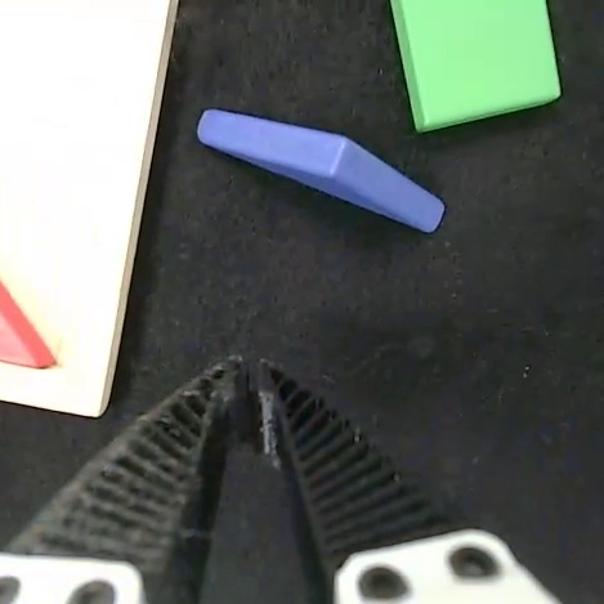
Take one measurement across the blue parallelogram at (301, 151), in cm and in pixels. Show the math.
Physical size ≈ 6.8 cm
Opposite edges: (203, 113), (444, 208)
Size in the image = √((444 − 203)² + (208 − 113)²) = 259 px
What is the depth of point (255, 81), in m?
0.15
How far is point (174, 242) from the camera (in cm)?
15.5
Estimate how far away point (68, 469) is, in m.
0.16
